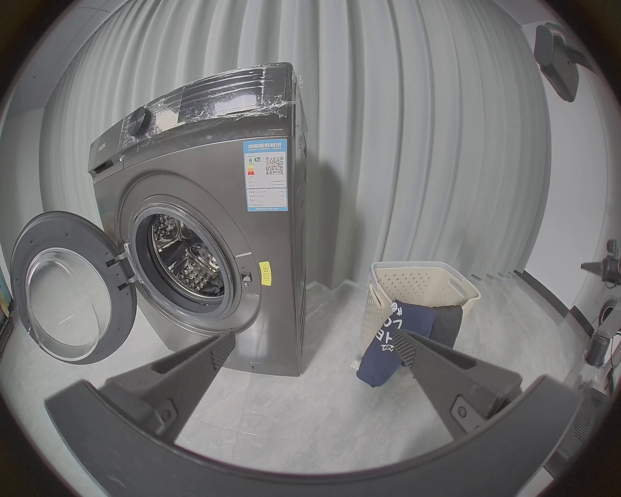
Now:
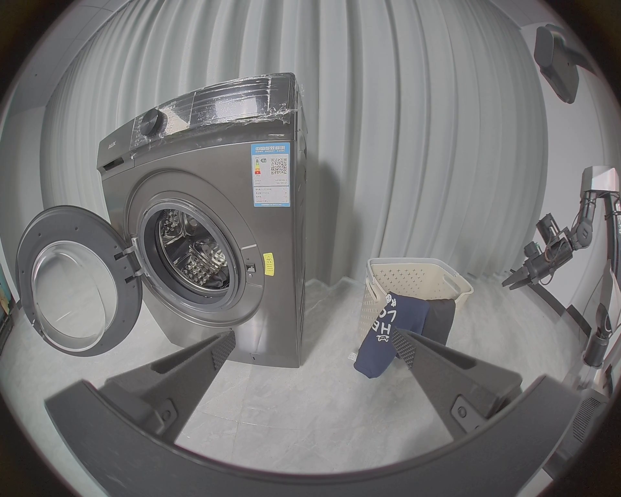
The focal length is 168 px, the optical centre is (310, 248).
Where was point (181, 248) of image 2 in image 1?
[177, 253]
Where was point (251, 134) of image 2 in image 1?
[244, 130]
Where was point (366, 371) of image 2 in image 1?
[370, 380]
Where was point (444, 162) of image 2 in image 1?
[448, 162]
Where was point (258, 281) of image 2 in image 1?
[255, 291]
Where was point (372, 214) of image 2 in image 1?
[375, 215]
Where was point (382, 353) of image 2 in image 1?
[386, 362]
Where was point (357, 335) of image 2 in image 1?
[360, 341]
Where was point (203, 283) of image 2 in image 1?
[199, 289]
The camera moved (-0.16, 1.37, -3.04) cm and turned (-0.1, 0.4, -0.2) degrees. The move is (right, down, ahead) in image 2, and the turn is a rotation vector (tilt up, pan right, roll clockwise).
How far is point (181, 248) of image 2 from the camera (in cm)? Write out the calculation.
Same point in image 1: (177, 253)
Lens distortion: too large to triangulate
Estimated depth ≈ 59.5 cm
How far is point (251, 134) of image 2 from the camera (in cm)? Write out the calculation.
Same point in image 1: (244, 130)
Lens distortion: too large to triangulate
Estimated depth ≈ 23.8 cm
